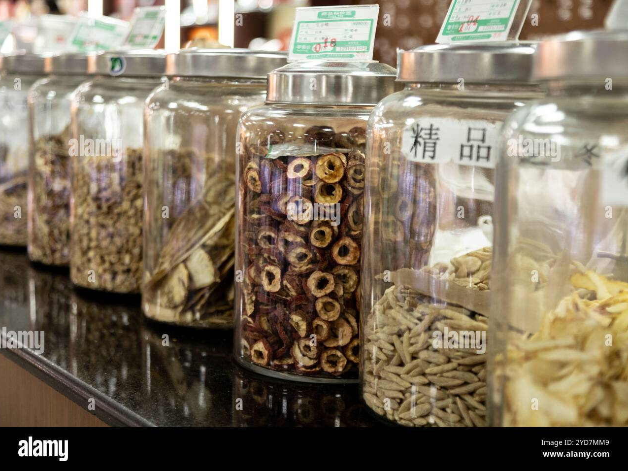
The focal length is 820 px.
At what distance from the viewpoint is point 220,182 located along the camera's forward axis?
109cm

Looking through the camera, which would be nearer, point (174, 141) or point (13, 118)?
point (174, 141)

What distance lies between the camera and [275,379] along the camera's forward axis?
3.07 ft

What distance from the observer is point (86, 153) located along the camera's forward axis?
4.38 feet

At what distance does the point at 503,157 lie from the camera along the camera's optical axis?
628mm

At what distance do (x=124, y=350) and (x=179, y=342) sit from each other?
2.9 inches

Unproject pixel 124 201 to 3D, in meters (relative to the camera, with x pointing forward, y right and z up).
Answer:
(1.29, -0.30, 0.05)

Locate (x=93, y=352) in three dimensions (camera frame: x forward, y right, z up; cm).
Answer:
(106, -29, -15)

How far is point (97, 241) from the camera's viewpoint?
1.31 m

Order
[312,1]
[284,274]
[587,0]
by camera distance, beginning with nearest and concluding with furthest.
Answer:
[284,274] < [587,0] < [312,1]

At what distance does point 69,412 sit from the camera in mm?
947

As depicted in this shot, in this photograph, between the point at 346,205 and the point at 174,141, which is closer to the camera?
the point at 346,205

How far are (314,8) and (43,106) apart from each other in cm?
77

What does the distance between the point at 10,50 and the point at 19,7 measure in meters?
3.06

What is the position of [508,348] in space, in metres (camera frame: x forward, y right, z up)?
(0.63, 0.15, -0.09)

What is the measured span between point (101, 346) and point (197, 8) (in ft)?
10.7

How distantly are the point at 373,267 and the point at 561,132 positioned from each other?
28 centimetres

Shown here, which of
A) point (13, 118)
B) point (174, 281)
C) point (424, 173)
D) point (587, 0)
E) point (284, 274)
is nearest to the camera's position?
point (424, 173)

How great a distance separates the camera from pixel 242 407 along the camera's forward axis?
86 cm

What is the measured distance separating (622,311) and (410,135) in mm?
252

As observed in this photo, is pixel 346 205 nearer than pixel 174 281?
Yes

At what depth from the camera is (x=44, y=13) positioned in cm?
446
